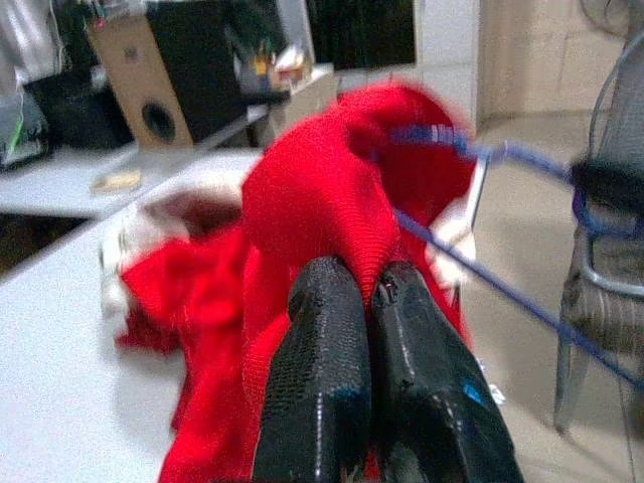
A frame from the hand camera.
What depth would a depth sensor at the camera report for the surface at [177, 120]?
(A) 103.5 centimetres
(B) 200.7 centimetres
(A) 103.5 centimetres

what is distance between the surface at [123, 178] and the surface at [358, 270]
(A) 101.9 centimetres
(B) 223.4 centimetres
(A) 101.9 centimetres

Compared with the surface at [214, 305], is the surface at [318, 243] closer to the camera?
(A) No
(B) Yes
(B) Yes

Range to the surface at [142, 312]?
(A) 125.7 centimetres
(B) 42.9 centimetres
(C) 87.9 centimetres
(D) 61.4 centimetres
(B) 42.9 centimetres

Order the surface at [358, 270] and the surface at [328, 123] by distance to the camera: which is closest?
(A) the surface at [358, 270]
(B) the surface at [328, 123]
(A) the surface at [358, 270]

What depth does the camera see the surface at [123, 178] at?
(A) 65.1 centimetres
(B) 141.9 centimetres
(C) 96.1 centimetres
(C) 96.1 centimetres

